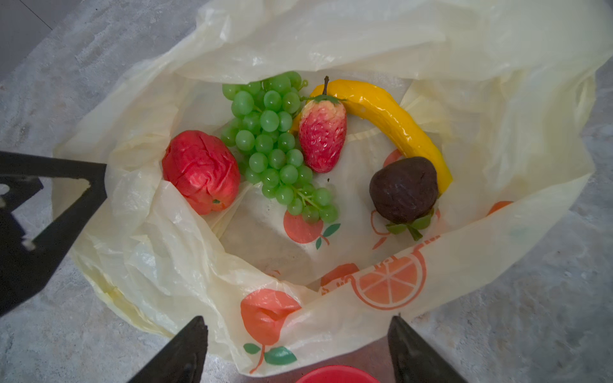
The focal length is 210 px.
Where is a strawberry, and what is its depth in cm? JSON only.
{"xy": [323, 132], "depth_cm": 21.1}
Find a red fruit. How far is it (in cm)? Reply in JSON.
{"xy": [200, 171], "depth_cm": 18.4}
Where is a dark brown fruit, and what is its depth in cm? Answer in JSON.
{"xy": [403, 189], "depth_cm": 19.0}
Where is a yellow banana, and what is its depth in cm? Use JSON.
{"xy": [391, 119], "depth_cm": 23.0}
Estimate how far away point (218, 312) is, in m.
0.15
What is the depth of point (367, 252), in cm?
23.1
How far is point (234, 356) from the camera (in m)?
0.14
